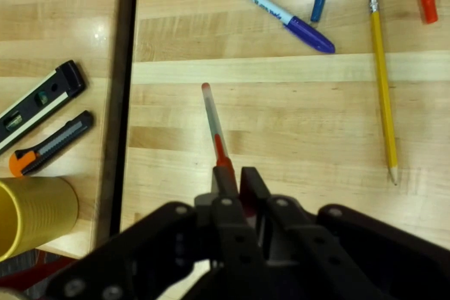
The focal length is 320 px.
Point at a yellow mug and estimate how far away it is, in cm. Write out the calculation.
Pixel: (18, 211)
Edges: (3, 177), (31, 248)
Size in the image = √((31 − 3)² + (248 − 177)²) = 76 px
Physical size ≈ 8.3 cm
Distance = focal length × physical size ÷ size in the image = 320 × 8.3 ÷ 76 = 34.9 cm
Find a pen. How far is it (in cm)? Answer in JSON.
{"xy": [305, 32], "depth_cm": 31.3}
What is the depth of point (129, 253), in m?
0.10
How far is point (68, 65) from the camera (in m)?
0.40
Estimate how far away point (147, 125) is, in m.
0.39
